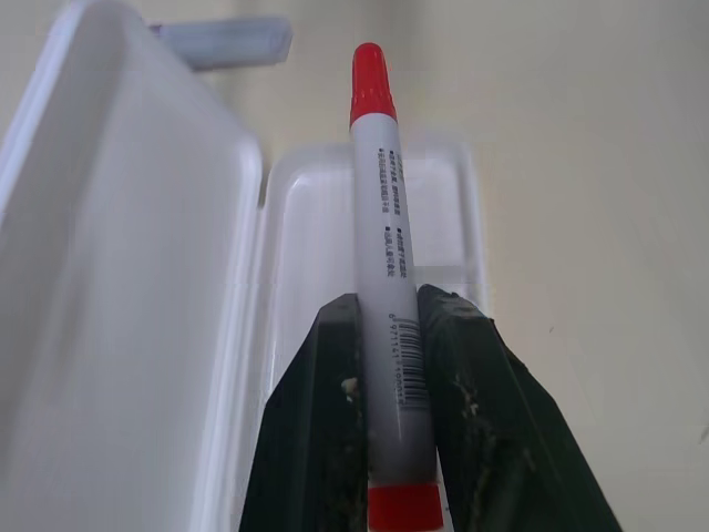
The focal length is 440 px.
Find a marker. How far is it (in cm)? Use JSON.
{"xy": [404, 503], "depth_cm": 7.4}
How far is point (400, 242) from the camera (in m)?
0.10
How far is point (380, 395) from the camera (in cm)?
8.1
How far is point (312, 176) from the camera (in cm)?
21.4
